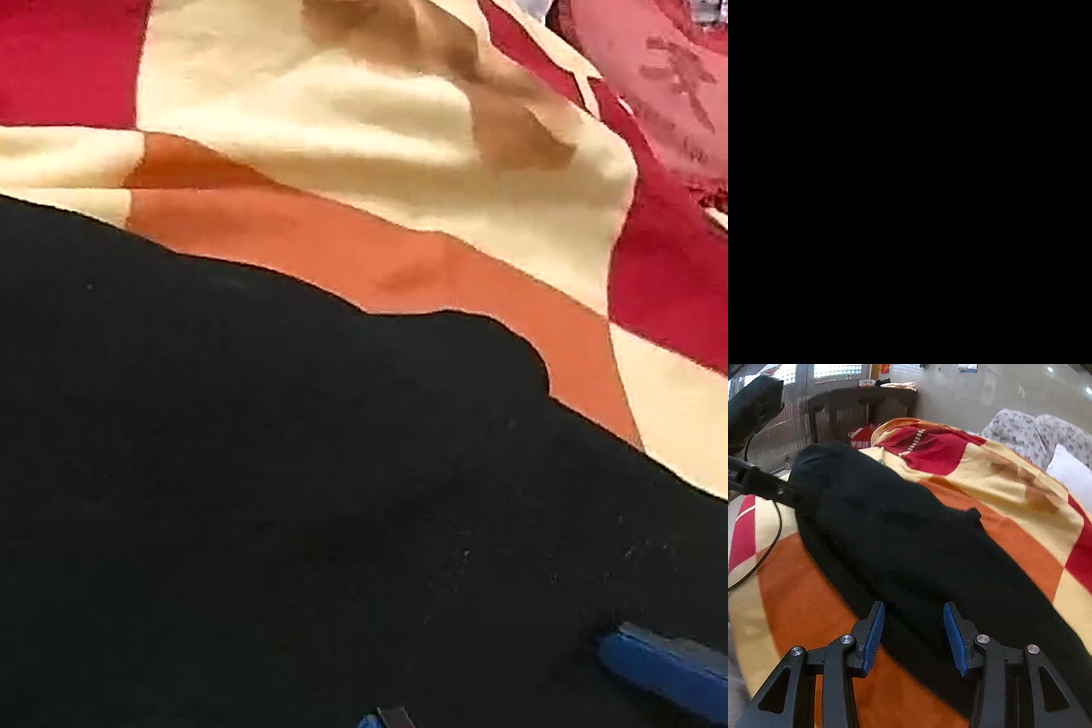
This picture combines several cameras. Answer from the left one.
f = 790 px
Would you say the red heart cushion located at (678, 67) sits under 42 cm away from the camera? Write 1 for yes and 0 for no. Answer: 0
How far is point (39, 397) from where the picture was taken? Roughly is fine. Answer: Close to 14 cm.
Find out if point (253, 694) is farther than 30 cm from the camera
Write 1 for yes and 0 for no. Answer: 0
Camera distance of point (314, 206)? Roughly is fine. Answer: Roughly 30 cm from the viewpoint.
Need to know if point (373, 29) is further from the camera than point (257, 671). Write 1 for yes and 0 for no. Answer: 1
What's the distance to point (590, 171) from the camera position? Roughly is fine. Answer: The depth is 38 cm.
